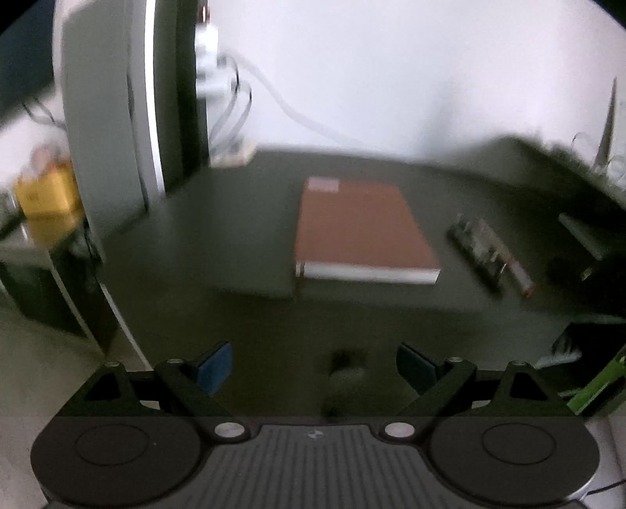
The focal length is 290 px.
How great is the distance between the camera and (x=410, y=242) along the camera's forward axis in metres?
0.32

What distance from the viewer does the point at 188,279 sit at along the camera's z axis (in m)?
0.26

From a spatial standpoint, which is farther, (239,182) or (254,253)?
(239,182)

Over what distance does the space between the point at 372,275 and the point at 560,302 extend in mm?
252

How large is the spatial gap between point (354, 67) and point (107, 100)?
1.620 feet

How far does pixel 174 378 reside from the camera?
0.08 meters

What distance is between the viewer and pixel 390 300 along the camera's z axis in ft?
0.85

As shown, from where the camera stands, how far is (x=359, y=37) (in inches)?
17.73

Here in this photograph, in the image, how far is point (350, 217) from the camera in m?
0.35

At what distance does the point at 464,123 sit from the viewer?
0.54 m

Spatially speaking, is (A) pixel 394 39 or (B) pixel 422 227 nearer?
(B) pixel 422 227

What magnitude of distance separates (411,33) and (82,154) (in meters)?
0.72

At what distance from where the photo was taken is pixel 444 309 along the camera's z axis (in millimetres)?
255

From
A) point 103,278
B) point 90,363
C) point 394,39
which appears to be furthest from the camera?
point 90,363

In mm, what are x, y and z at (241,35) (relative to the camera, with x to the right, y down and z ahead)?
(-161, -512, 450)

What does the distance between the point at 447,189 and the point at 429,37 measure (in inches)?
13.70

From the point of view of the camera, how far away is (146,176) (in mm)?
461

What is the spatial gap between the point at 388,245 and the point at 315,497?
289 millimetres

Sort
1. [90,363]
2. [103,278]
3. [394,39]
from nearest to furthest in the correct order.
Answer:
1. [103,278]
2. [394,39]
3. [90,363]

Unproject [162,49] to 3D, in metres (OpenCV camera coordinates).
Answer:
(-0.275, -0.400, 0.347)

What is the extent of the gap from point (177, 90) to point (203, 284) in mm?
442

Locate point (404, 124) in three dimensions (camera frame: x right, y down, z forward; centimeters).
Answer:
(19.6, -33.4, 56.7)

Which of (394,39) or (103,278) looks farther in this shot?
(394,39)
